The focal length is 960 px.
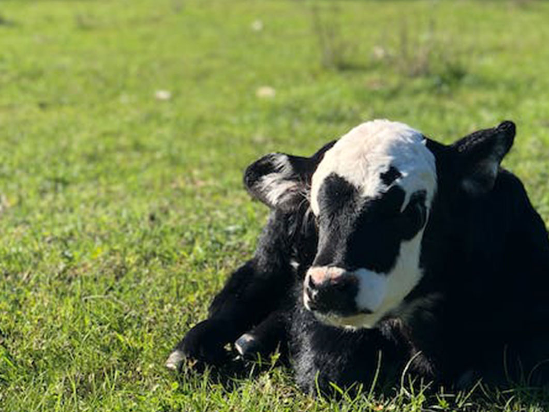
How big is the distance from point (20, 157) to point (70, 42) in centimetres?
786

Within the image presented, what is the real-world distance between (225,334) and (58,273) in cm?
161

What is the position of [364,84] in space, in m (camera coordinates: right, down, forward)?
(1.13, -1.53, 12.01)

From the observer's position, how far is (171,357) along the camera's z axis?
14.4 feet

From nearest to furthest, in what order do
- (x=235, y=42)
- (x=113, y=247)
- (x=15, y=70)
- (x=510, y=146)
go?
(x=510, y=146) → (x=113, y=247) → (x=15, y=70) → (x=235, y=42)

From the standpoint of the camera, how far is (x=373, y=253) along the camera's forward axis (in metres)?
3.48

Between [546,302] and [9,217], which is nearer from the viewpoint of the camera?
[546,302]

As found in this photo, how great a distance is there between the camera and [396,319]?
3937 mm

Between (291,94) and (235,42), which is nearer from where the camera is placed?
(291,94)

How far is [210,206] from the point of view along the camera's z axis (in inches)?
285

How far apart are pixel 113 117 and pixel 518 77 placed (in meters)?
5.11

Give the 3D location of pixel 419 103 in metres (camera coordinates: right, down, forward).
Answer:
(1.65, -1.16, 10.86)

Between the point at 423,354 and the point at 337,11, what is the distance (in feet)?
55.5

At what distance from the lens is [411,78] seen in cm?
1204

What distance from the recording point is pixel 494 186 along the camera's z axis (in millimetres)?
4060

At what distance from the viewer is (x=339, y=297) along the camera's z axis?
3.35 meters

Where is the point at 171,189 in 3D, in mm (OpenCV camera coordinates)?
(-847, -134, 7924)

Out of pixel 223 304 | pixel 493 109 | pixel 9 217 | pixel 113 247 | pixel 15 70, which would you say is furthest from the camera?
pixel 15 70

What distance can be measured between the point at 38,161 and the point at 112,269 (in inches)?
136

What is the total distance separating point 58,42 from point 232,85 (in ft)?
16.5

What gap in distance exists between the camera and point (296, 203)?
404cm

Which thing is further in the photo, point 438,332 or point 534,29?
point 534,29

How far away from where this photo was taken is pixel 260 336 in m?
4.53
